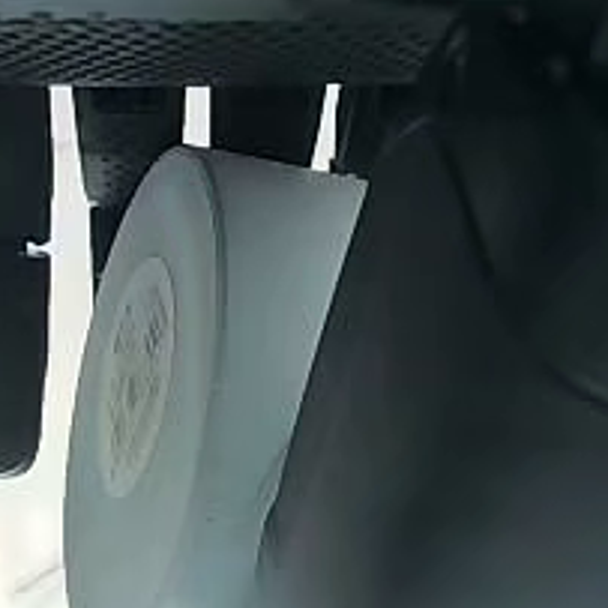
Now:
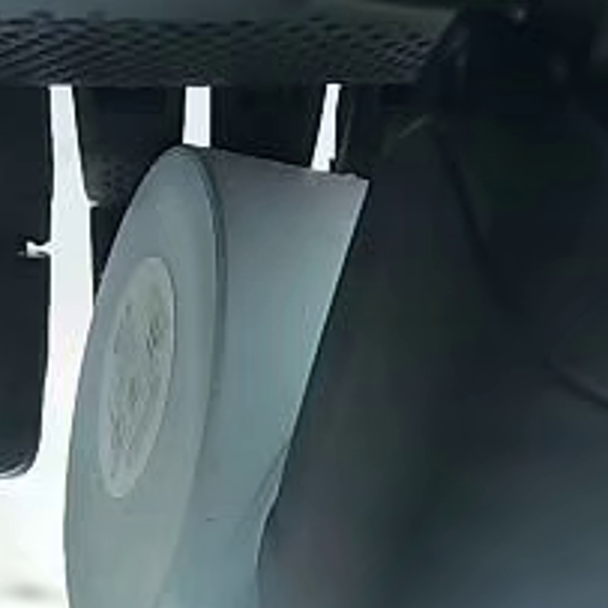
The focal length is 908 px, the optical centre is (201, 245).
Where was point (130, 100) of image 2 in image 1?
on the gripper
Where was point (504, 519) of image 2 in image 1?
on the gripper
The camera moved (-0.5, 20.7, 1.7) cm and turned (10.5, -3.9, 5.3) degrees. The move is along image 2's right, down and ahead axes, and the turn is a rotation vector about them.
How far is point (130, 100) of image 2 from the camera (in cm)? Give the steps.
Match in image 1: it moves with the camera, so can't triangulate
Estimated depth ≈ 13.1 cm
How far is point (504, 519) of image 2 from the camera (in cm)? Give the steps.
Match in image 1: it moves with the camera, so can't triangulate
Estimated depth ≈ 6.5 cm
